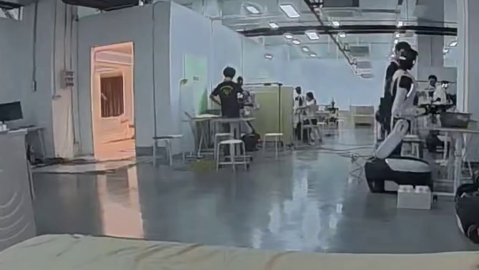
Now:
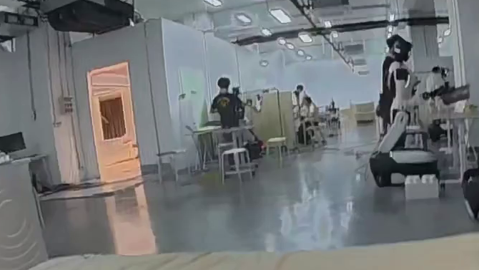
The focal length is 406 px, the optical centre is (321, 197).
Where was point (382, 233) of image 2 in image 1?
[371, 239]
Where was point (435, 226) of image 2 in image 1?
[424, 238]
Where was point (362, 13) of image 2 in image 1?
[371, 16]
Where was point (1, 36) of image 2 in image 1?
[10, 3]
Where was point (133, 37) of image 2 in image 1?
[140, 17]
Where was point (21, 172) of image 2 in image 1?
[17, 142]
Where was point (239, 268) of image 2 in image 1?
[229, 265]
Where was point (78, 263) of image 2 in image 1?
[67, 243]
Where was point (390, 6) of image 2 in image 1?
[400, 12]
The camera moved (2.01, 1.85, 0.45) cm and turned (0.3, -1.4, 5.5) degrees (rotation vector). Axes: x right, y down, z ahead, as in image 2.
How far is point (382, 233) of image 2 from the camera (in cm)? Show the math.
Match in image 1: (371, 239)
Lens distortion: small
Corrected for the turn = (371, 239) rotated by (-0.3, 1.4, -5.5) degrees = (385, 236)
Shift in x = 385 − 382 = 3 px, too small to triangulate
Depth by eye ≈ 282.1 cm
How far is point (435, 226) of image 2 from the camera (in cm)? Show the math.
Match in image 1: (424, 238)
Lens distortion: small
Corrected for the turn = (424, 238) rotated by (-0.3, 1.4, -5.5) degrees = (438, 230)
Shift in y = 230 − 226 = 4 px, too small to triangulate
Depth by eye ≈ 280.6 cm
